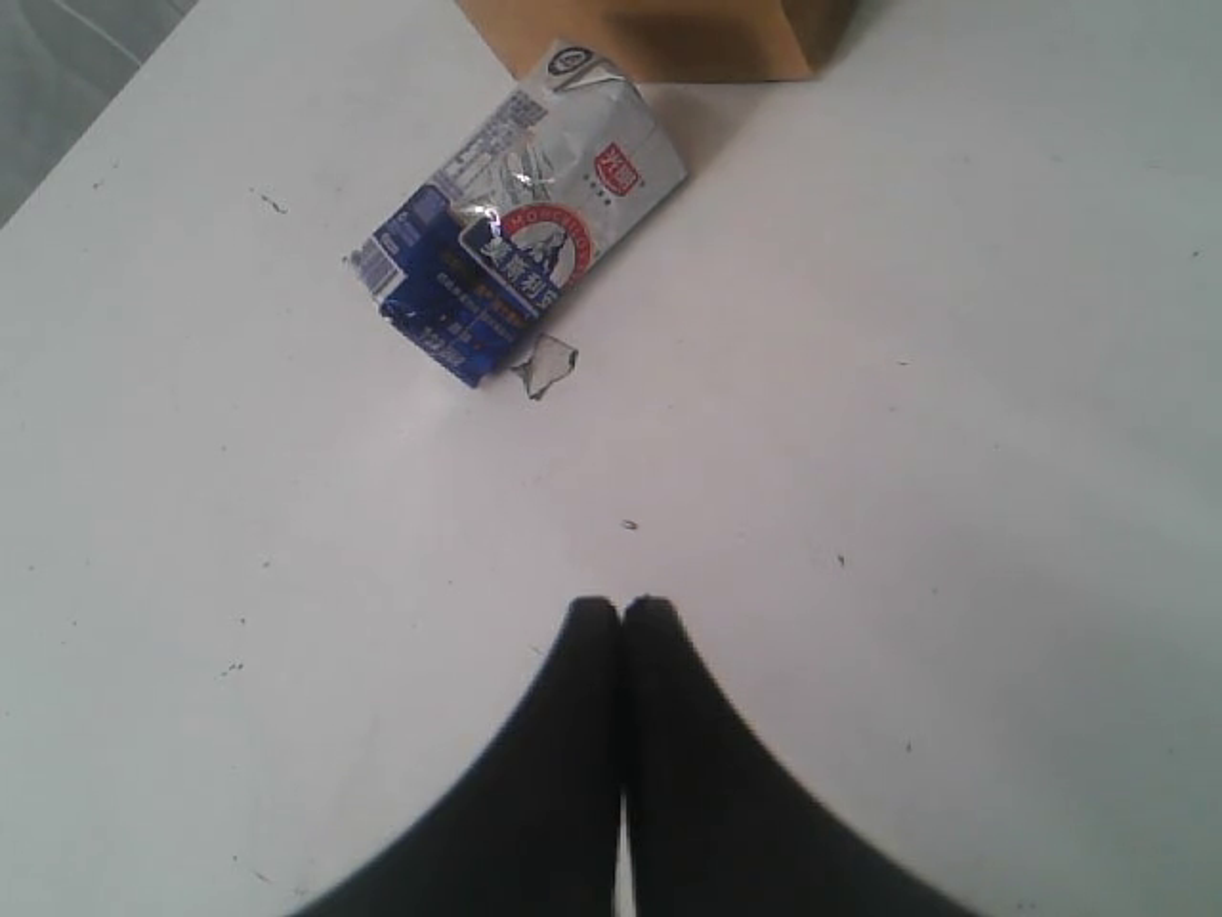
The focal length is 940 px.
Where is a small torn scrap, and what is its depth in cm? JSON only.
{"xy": [554, 362], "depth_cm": 28.7}
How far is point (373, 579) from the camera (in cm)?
28.2
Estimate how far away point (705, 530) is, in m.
0.230
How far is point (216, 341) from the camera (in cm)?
39.5
